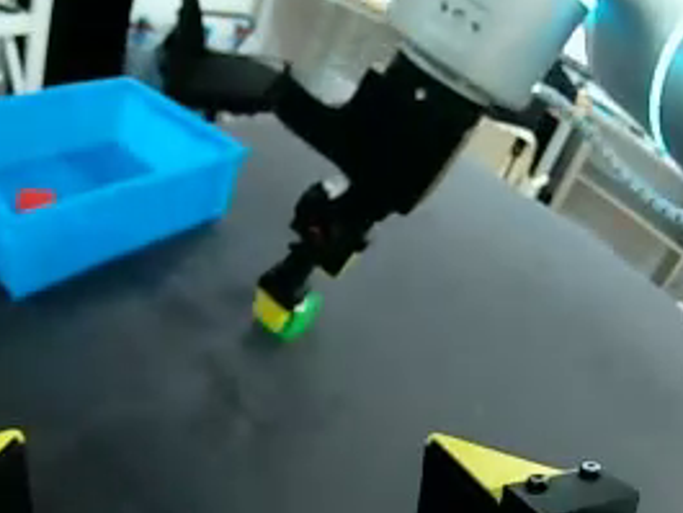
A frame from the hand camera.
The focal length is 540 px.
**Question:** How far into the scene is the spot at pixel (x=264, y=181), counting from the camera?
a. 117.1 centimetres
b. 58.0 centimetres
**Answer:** b. 58.0 centimetres

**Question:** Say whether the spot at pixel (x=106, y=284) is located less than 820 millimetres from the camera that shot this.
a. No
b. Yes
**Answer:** b. Yes

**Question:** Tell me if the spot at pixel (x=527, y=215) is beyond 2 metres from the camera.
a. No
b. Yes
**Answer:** a. No

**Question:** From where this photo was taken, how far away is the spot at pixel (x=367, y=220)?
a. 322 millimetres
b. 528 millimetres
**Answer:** a. 322 millimetres

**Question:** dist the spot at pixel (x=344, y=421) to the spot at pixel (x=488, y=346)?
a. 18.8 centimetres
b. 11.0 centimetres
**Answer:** a. 18.8 centimetres

